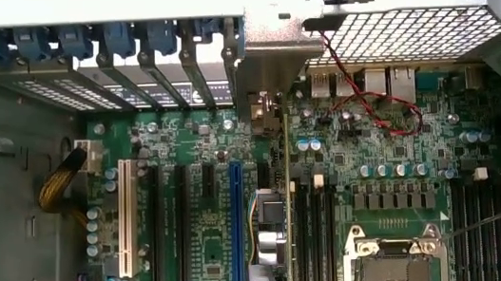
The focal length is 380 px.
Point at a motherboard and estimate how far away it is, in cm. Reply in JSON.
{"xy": [379, 197], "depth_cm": 27.8}
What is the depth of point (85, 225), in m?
0.287
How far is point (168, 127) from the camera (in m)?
0.290
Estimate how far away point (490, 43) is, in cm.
21.6
